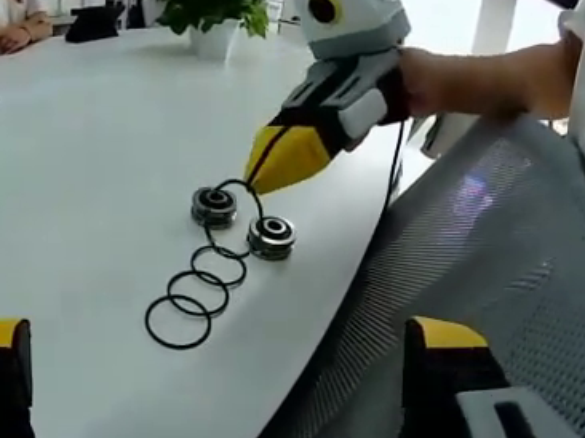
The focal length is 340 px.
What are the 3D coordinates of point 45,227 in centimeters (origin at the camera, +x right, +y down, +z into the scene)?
(-20.2, 1.4, 22.6)

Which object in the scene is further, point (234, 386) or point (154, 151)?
point (154, 151)

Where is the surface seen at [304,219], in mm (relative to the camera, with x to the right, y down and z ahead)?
(12, 1, 341)

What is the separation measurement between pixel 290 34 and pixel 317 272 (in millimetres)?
2058

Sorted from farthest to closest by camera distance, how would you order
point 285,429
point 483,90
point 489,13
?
point 489,13, point 483,90, point 285,429

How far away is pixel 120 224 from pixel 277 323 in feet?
0.51

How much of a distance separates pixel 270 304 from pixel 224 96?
0.48 metres

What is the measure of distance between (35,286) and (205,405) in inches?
5.53

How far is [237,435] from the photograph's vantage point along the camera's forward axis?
0.16m

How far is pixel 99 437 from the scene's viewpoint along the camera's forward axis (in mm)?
129

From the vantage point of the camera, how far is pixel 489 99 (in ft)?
0.92

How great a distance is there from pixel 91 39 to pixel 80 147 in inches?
31.83

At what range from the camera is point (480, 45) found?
437.1 centimetres

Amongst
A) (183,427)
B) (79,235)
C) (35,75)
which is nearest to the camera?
(183,427)

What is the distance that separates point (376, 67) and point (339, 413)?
0.724 feet

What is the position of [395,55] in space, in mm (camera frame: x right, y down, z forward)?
(74, -106, 202)

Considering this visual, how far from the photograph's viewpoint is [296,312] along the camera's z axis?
0.798 ft

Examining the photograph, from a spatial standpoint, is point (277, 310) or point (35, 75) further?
point (35, 75)

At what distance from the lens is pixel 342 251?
315 millimetres

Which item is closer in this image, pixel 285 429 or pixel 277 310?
pixel 285 429

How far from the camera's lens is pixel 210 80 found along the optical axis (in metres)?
0.67

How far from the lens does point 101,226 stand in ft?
0.82

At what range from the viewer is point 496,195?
0.808 ft
